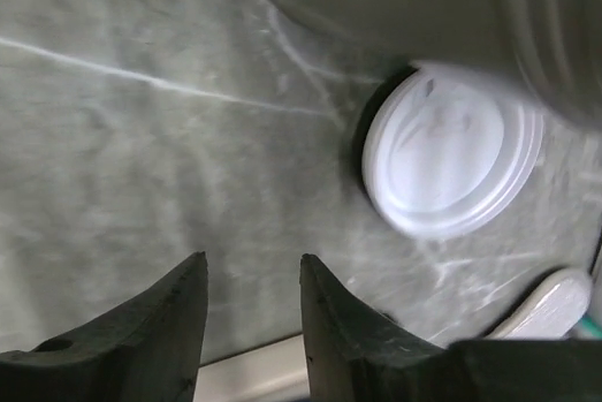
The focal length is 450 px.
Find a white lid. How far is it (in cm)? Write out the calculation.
Pixel: (450, 151)
Opposite edges: (420, 237), (471, 89)
Size in pixels = √((471 − 420)² + (237 − 89)²) = 157 px
Actual size ≈ 8.0 cm
Distance from the camera = focal length × actual size / size in pixels = 450 × 8.0 / 157 = 22.9 cm
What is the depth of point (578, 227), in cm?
35.5
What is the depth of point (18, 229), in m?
0.202
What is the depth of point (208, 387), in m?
0.272
